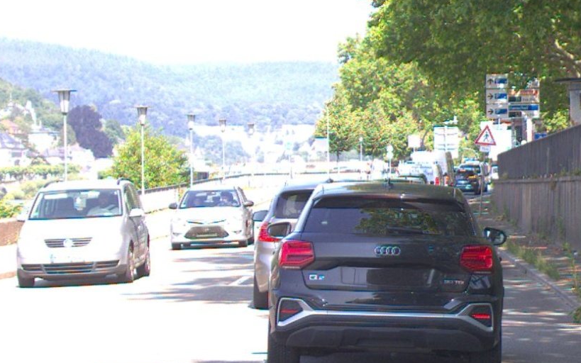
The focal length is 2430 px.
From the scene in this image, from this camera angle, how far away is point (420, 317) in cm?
1765

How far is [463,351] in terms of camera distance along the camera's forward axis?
695 inches

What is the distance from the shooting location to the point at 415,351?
17797 mm

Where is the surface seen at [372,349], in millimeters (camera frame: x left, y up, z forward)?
(-594, -1217, 17728)

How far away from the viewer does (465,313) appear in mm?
17584

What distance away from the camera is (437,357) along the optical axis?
58.3ft

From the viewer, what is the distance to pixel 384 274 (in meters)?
17.7

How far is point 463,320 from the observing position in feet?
57.8

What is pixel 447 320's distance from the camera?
17603mm

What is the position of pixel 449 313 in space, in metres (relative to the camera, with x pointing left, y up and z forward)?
(-1.15, -0.95, 17.57)

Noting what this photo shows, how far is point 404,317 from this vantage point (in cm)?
1760
